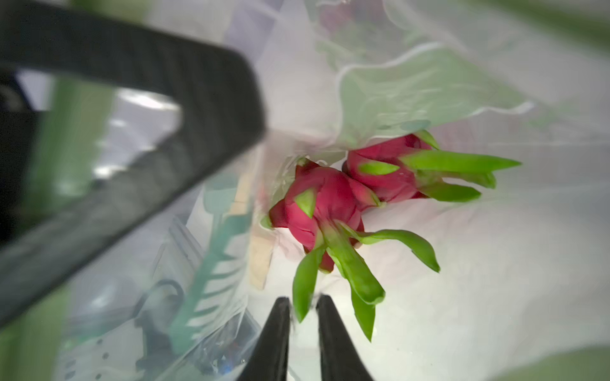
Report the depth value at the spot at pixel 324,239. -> 17.7 cm.
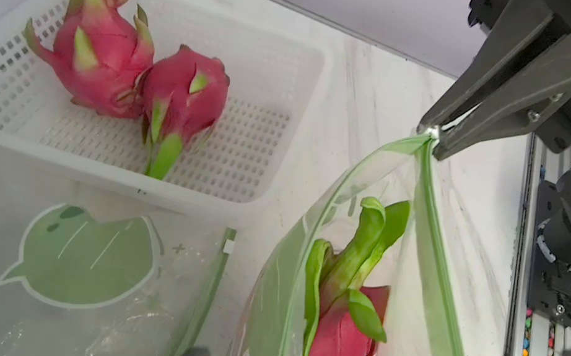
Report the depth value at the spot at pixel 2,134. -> 45.5 cm.
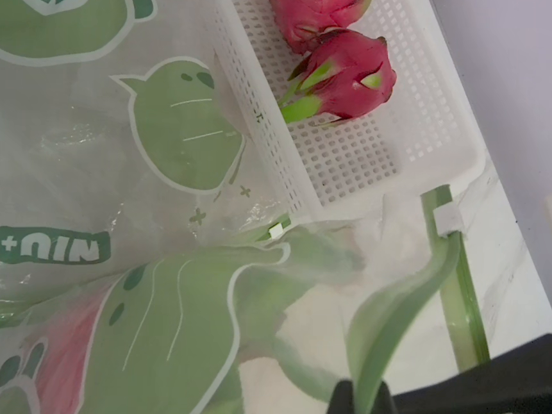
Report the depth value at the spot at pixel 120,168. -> 31.8 cm.
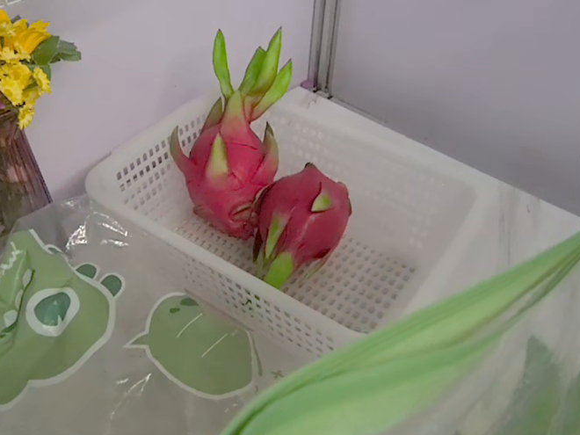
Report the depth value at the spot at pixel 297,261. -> 59.8 cm.
